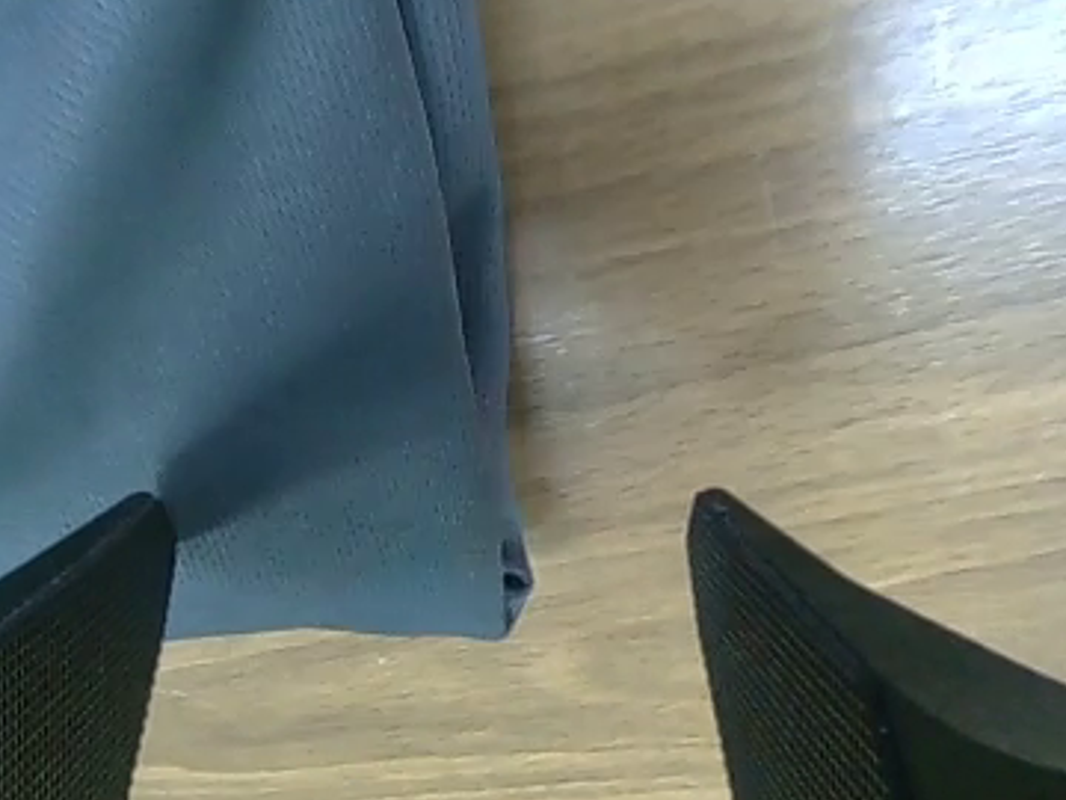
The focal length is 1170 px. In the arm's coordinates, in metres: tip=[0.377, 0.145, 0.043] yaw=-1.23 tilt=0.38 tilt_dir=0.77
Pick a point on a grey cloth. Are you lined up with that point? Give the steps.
Grey cloth: at (4, 143)
Going straight down, the gripper lands at: (431, 489)
Offset right in the image: about -0.051 m
Offset up in the image: about 0.046 m
Image right, in the arm's axes = (cos(yaw), sin(yaw)) = (cos(-1.23), sin(-1.23)) = (0.334, -0.942)
Image up, in the arm's axes = (-sin(yaw), cos(yaw)) = (0.942, 0.334)
Move = offset right * image right + offset up * image up = -0.051 * (0.334, -0.942) + 0.046 * (0.942, 0.334) = (0.026, 0.063) m
Goal = tip + move = (0.377, 0.145) + (0.026, 0.063) = (0.403, 0.208) m
Length of the move = sqrt(0.026^2 + 0.063^2) = 0.068 m
Lined up (within 0.02 m)? 0.068 >= 0.02, so no
